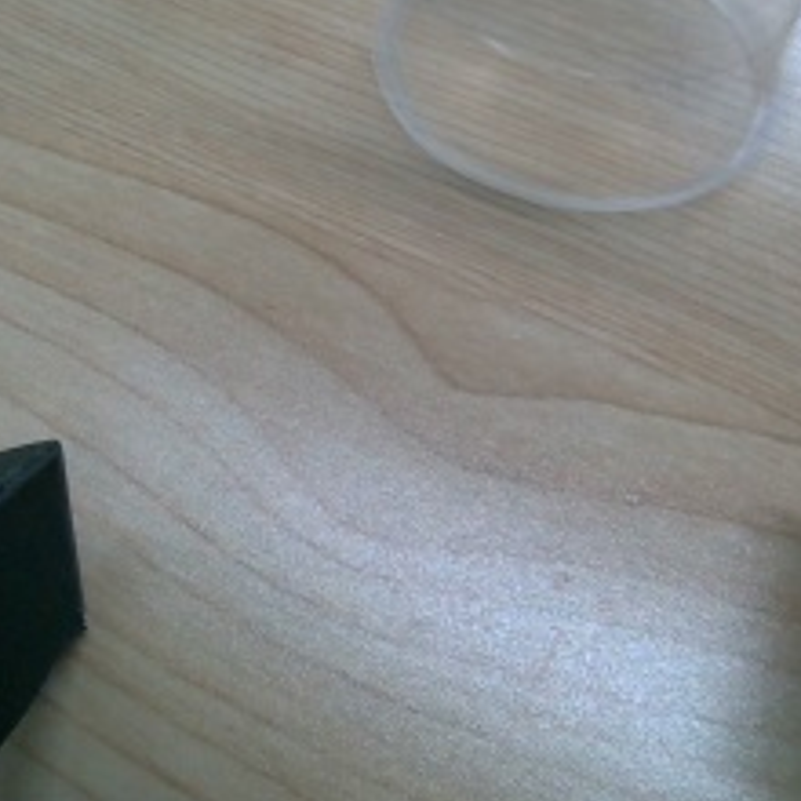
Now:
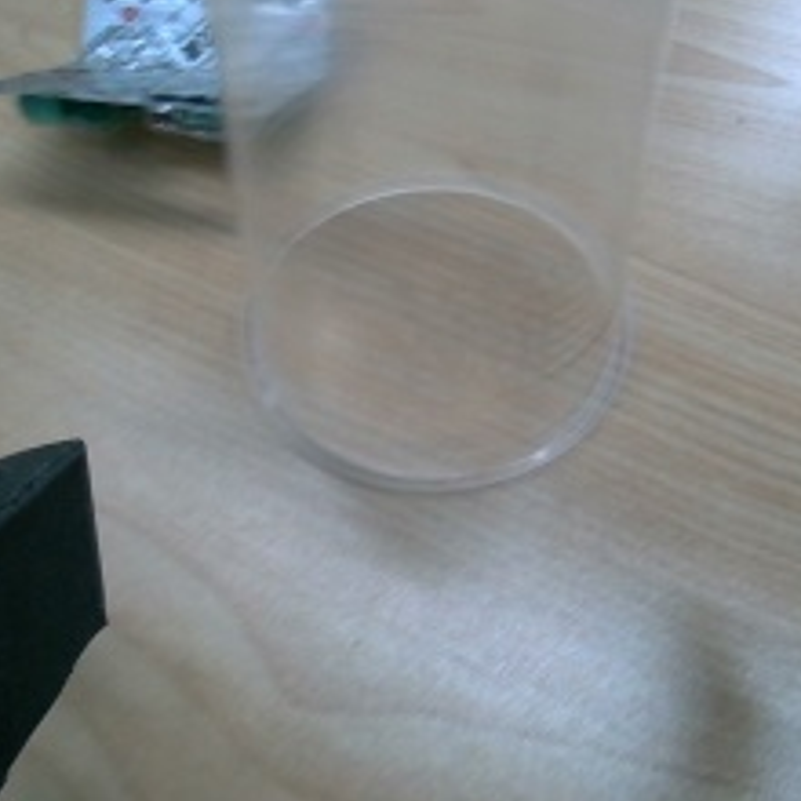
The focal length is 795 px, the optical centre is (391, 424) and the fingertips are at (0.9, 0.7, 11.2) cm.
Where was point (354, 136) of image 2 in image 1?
out of view
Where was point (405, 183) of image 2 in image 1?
out of view
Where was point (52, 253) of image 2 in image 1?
out of view
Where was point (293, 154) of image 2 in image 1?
out of view
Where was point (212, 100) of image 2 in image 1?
out of view
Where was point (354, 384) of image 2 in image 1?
[495, 109]
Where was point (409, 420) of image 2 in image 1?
[555, 143]
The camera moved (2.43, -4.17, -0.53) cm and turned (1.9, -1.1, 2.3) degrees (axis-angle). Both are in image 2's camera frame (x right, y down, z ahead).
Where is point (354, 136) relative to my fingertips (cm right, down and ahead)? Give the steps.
Same point in image 1: out of view, so can't triangulate
Depth by eye: about 16.7 cm
Right of the camera = (x - centre x) * depth / focal length = (354 - 391) * 16.7 / 795 = -0.8 cm
Down from the camera = (y - centre y) * depth / focal length = (136 - 424) * 16.7 / 795 = -6.0 cm
From the fingertips = (right, down, depth) - fingertips = (-0.8, -6.0, 16.7) - (0.9, 0.7, 11.2) = (-1.7, -6.7, 5.5) cm
If I closed now, would that point be between the fingertips? no
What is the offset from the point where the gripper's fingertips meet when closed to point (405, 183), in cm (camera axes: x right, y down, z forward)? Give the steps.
Same point in image 1: out of view, so can't triangulate
Depth by eye: about 16.0 cm
Right of the camera = (x - centre x) * depth / focal length = (405 - 391) * 16.0 / 795 = 0.3 cm
Down from the camera = (y - centre y) * depth / focal length = (183 - 424) * 16.0 / 795 = -4.9 cm
From the fingertips = (right, down, depth) - fingertips = (0.3, -4.9, 16.0) - (0.9, 0.7, 11.2) = (-0.6, -5.6, 4.8) cm
If I closed now, would that point be between the fingertips? no
